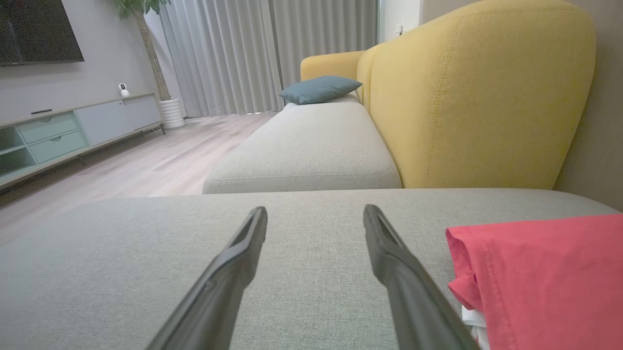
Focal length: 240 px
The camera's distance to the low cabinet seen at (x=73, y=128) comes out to 75.3 in.
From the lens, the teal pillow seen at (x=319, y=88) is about 64.2 in away.
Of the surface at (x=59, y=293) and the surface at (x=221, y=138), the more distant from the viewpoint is the surface at (x=221, y=138).
